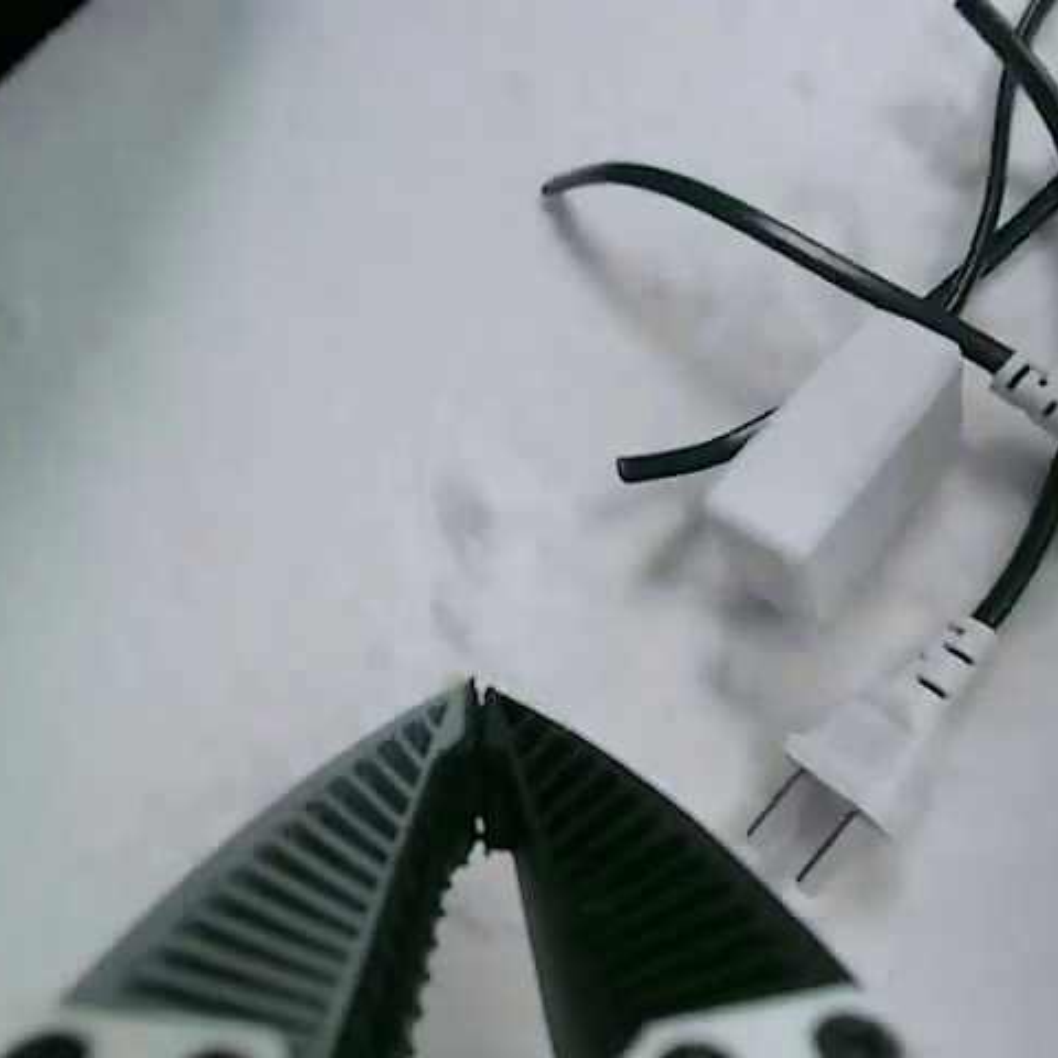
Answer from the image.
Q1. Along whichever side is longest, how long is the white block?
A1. 45 mm

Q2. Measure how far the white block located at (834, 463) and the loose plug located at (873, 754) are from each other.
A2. 45 mm

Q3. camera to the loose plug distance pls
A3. 150 mm

